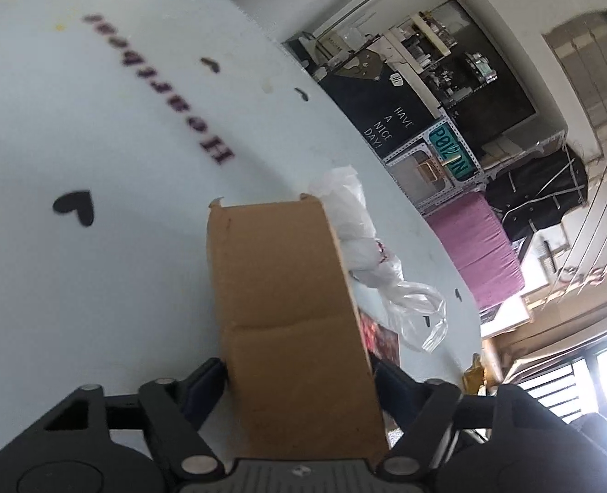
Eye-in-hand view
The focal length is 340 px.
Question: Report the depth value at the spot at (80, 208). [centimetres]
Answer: 15.3 cm

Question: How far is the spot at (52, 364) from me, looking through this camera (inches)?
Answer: 4.3 in

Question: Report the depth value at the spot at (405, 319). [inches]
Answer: 11.7 in

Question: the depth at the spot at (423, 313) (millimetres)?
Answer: 288 mm

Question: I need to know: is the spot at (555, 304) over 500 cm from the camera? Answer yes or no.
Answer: No

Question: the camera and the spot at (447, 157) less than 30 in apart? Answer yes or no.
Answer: No

